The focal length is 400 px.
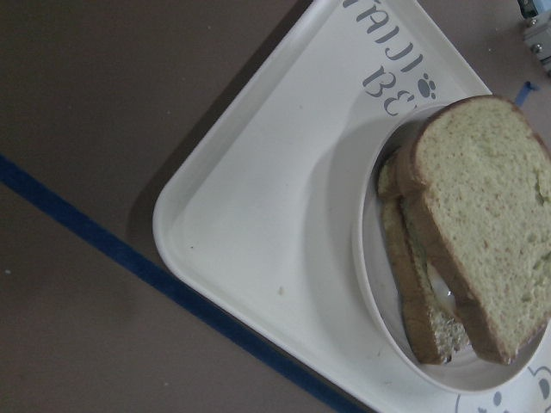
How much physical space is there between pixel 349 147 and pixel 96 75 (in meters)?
0.155

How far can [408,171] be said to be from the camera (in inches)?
8.49

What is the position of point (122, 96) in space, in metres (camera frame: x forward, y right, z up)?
(0.202, -0.077, 0.057)

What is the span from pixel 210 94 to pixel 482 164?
162mm

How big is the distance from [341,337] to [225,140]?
13.7cm

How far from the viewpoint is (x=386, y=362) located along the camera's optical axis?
0.258 m

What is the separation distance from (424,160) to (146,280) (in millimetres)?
158

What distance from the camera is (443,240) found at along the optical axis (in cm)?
21.6

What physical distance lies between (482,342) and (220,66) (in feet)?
0.707

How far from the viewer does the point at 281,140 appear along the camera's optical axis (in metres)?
0.242

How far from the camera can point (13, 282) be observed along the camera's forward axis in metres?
0.172

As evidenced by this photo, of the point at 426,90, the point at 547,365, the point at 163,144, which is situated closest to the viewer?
the point at 163,144

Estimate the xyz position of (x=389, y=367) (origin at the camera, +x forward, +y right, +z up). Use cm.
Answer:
(25.9, 7.4, -10.3)

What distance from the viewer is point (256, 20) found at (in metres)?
0.244

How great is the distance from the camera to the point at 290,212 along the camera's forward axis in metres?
0.238

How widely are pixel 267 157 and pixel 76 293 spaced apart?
0.122 meters

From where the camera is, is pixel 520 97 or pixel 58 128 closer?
pixel 58 128

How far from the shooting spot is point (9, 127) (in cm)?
17.8

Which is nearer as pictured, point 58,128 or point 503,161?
point 58,128

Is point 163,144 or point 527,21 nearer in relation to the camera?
point 163,144

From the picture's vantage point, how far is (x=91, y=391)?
0.181 m

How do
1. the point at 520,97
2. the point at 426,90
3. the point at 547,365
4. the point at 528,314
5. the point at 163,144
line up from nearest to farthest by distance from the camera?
the point at 163,144 → the point at 528,314 → the point at 426,90 → the point at 547,365 → the point at 520,97

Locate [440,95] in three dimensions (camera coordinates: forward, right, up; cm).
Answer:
(31.5, 12.9, 9.0)
